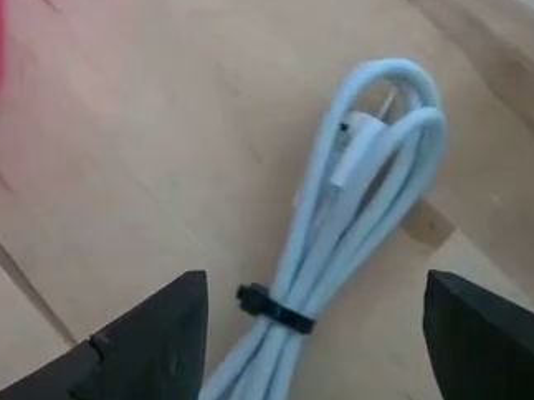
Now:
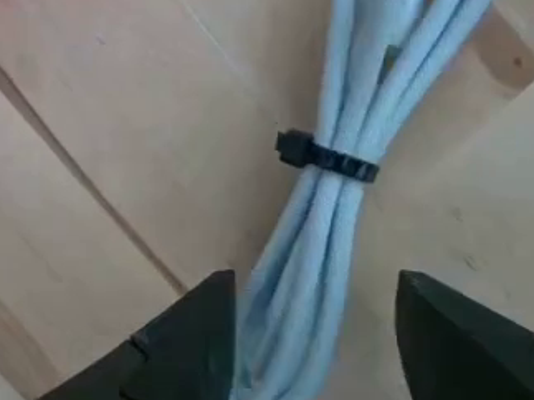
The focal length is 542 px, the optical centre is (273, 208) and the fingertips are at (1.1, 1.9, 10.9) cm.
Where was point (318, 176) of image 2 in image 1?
[269, 325]
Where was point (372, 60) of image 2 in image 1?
[324, 240]
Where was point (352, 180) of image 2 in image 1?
[296, 332]
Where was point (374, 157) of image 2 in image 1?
[314, 315]
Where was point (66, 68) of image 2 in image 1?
[62, 251]
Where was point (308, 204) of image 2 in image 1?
[257, 346]
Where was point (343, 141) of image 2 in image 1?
[292, 300]
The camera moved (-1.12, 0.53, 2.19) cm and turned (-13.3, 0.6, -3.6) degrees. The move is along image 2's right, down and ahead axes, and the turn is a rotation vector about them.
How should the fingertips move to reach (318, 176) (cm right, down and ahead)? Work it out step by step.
Match in image 1: (269, 325)
Lens distortion: small
With the camera's turn undone = (269, 325) rotated by (13.3, -0.6, 3.6) degrees = (260, 197)
Disparity in x = 260 − 318 = -58 px
Pixels from centre = 260 − 273 = -13 px
Depth = (focal length × move right − pixels from centre × move ahead) ÷ disparity = (542 × (-1.12) − (-13) × 2.19) ÷ (-58) = (-607.04 − (-28.47)) ÷ (-58) = -578.57 ÷ (-58) = 10.0 cm
Right of the camera = (x − centre x) × depth ÷ focal length = (318 − 273) × 10.0 ÷ 542 = 0.8 cm
Down from the camera = (y − centre y) × depth ÷ focal length = (176 − 208) × 10.0 ÷ 542 = -0.6 cm
Offset = (right, down, depth) − fingertips = (0.8, -0.6, 10.0) − (1.1, 1.9, 10.9) = (-0.3, -2.5, -0.9) cm
If I closed now, would that point be between the fingertips? no
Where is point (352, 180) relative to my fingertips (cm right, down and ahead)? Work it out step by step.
Match in image 1: (296, 332)
Lens distortion: small
With the camera's turn undone = (296, 332) rotated by (13.3, -0.6, 3.6) degrees = (286, 205)
Disparity in x = 286 − 352 = -66 px
Pixels from centre = 286 − 273 = 13 px
Depth = (focal length × move right − pixels from centre × move ahead) ÷ disparity = (542 × (-1.12) − 13 × 2.19) ÷ (-66) = (-607.04 − 28.47) ÷ (-66) = -635.51 ÷ (-66) = 9.6 cm
Right of the camera = (x − centre x) × depth ÷ focal length = (352 − 273) × 9.6 ÷ 542 = 1.4 cm
Down from the camera = (y − centre y) × depth ÷ focal length = (180 − 208) × 9.6 ÷ 542 = -0.5 cm
Offset = (right, down, depth) − fingertips = (1.4, -0.5, 9.6) − (1.1, 1.9, 10.9) = (0.3, -2.4, -1.3) cm
If I closed now, would that point be between the fingertips? no
